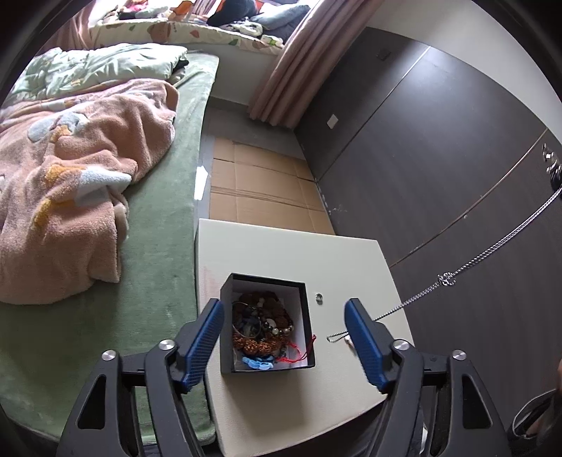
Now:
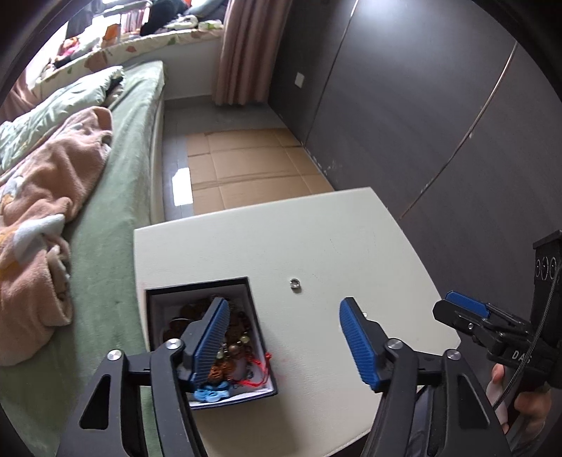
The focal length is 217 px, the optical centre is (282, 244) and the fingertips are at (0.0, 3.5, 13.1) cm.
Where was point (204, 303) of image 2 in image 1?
[258, 295]
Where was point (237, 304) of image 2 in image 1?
[280, 302]
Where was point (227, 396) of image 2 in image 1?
[272, 367]
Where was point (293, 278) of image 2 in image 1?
[318, 293]
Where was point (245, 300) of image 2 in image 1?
[293, 299]
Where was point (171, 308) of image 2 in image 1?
[234, 294]
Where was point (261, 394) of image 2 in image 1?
[304, 366]
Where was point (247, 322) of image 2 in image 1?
[288, 316]
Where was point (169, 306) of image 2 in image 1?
[234, 292]
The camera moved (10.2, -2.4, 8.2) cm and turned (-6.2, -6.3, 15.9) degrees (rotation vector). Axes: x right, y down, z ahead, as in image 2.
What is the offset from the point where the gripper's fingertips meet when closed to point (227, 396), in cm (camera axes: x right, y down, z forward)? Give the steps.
In image 1: (272, 367)
Lens distortion: too large to triangulate
Depth ≈ 16.1 cm
Right of the camera ≈ -5.1 cm
Down from the camera ≈ 14.1 cm
From the fingertips = (right, down, depth) - fingertips = (-5.1, 14.1, 16.1) - (0.0, 3.5, 13.1) = (-5.1, 10.6, 3.0) cm
Between the fingers? no
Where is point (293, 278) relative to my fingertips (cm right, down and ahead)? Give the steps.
In image 1: (318, 293)
Lens distortion: small
With the camera's turn undone = (318, 293) rotated by (6.2, 6.3, -15.9) degrees = (351, 255)
Shift in x = 351 - 293 = 58 px
Pixels from centre = 351 - 282 = 69 px
Depth = (focal length · move right - pixels from centre · move ahead) / shift = (217 · 10.2 - 69 · 8.2) / 58 = (2213.4 - 565.8) / 58 = 1647.6 / 58 = 28.4 cm
Right of the camera = (x - centre x) · depth / focal length = (293 - 282) · 28.4 / 217 = 1.4 cm
Down from the camera = (y - centre y) · depth / focal length = (278 - 244) · 28.4 / 217 = 4.4 cm
From the fingertips = (right, down, depth) - fingertips = (1.4, 4.4, 28.4) - (0.0, 3.5, 13.1) = (1.4, 0.9, 15.3) cm
Between the fingers? no
